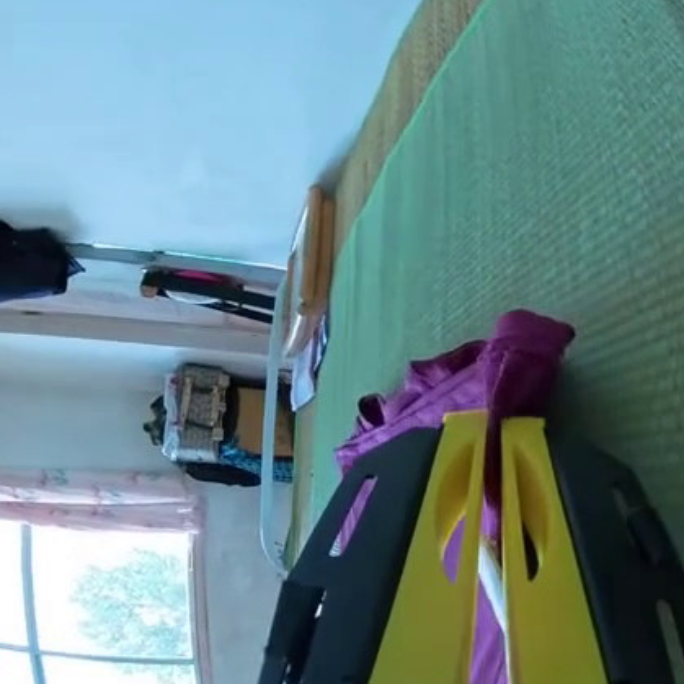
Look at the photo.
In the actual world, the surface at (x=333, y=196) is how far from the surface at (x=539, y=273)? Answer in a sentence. Taking depth into account, the surface at (x=333, y=196) and the surface at (x=539, y=273) are 122 centimetres apart.
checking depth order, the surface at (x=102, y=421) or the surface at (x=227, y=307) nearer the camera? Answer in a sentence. Looking at the surface at (x=102, y=421) and the surface at (x=227, y=307), what sits nearer the lens is the surface at (x=227, y=307).
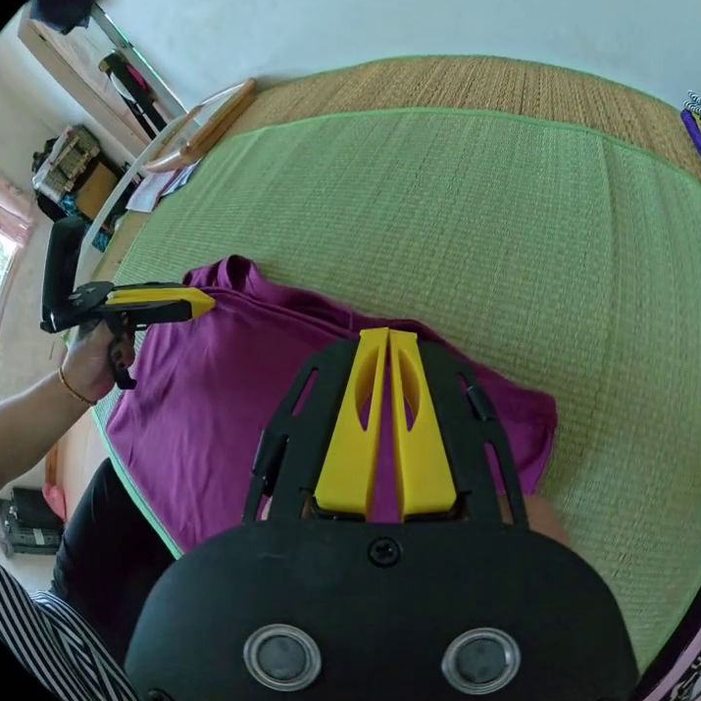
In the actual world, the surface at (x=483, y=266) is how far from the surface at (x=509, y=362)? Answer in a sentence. Taking depth into account, the surface at (x=483, y=266) and the surface at (x=509, y=362) are 12 centimetres apart.
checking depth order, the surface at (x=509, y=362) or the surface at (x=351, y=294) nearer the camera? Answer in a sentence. Looking at the surface at (x=509, y=362) and the surface at (x=351, y=294), what sits nearer the lens is the surface at (x=509, y=362).
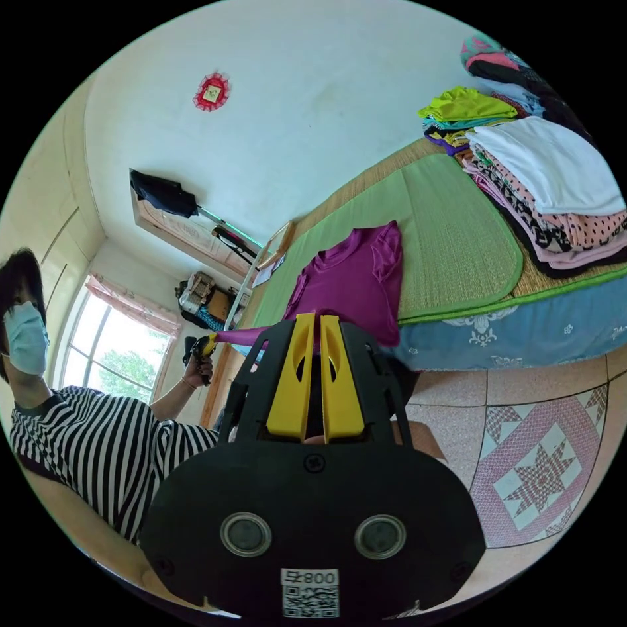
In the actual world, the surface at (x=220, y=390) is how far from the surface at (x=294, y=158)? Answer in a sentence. Taking depth into account, the surface at (x=220, y=390) and the surface at (x=294, y=158) are 432 centimetres apart.
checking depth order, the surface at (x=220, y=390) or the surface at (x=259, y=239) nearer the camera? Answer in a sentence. Looking at the surface at (x=220, y=390) and the surface at (x=259, y=239), what sits nearer the lens is the surface at (x=259, y=239).
